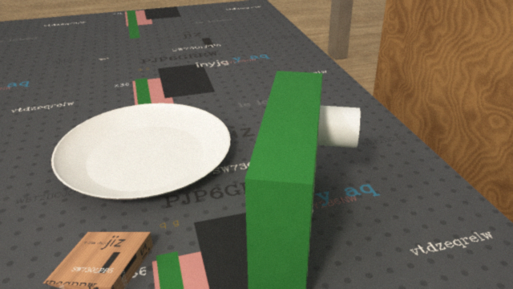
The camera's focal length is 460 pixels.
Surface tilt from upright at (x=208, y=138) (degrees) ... 68
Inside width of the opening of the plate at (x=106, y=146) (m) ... 0.187
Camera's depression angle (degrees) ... 33
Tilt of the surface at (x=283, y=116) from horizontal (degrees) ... 0
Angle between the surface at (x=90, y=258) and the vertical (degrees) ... 75
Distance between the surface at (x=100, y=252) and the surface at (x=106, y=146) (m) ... 0.177
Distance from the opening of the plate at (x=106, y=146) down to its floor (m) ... 0.016
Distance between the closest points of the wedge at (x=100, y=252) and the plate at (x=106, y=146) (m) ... 0.032
